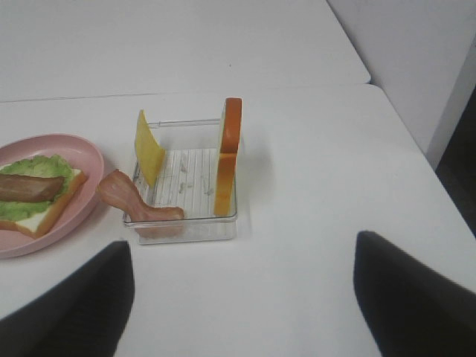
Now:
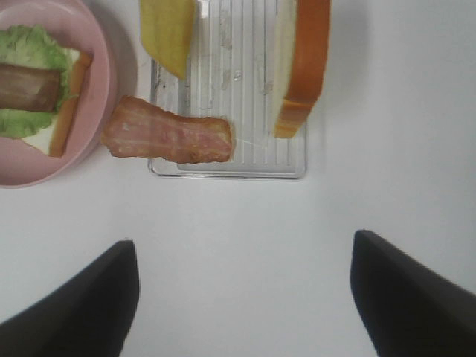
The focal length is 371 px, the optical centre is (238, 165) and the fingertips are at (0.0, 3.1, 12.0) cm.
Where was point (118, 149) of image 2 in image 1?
[106, 197]
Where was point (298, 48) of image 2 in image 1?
[226, 127]
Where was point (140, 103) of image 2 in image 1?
[126, 178]
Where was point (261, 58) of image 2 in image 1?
[206, 176]
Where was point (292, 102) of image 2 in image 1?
[224, 154]
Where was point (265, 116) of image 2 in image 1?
[209, 206]
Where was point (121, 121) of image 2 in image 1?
[112, 182]
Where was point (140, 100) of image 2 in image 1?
[126, 176]
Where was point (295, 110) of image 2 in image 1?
[226, 160]
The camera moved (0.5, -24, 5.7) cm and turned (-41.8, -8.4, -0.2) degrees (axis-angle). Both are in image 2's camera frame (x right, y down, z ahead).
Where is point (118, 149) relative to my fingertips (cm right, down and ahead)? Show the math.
Same point in image 1: (106, 197)
Lens distortion: small
Without the rotation = (106, 197) rotated by (41.8, 8.4, 0.2) degrees = (144, -108)
Shift in y = -108 - 149 = -257 px
Pixels from centre = -108 - 165 = -273 px
Depth = (focal length * move down - pixels from centre * move ahead) / shift = (371 * (-24) - (-273) * 5.7) / (-257) = (-8904 - (-1556.1)) / (-257) = -7347.9 / (-257) = 28.6 cm
Right of the camera = (x - centre x) * depth / focal length = (118 - 238) * 28.6 / 371 = -9.3 cm
Down from the camera = (y - centre y) * depth / focal length = (149 - 165) * 28.6 / 371 = -1.2 cm
From the fingertips = (right, down, depth) - fingertips = (-9.3, -1.2, 28.6) - (0.0, 3.1, 12.0) = (-9.3, -4.3, 16.6) cm
Between the fingers? no
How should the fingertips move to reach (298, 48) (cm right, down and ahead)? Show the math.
Same point in image 1: (226, 127)
Lens distortion: small
Without the rotation = (226, 127) rotated by (41.8, 8.4, 0.2) degrees = (292, -245)
Shift in y = -245 - 48 = -293 px
Pixels from centre = -245 - 165 = -410 px
Depth = (focal length * move down - pixels from centre * move ahead) / shift = (371 * (-24) - (-410) * 5.7) / (-293) = (-8904 - (-2337)) / (-293) = -6567 / (-293) = 22.4 cm
Right of the camera = (x - centre x) * depth / focal length = (298 - 238) * 22.4 / 371 = 3.6 cm
Down from the camera = (y - centre y) * depth / focal length = (48 - 165) * 22.4 / 371 = -7.1 cm
From the fingertips = (right, down, depth) - fingertips = (3.6, -7.1, 22.4) - (0.0, 3.1, 12.0) = (3.6, -10.2, 10.4) cm
Between the fingers? no
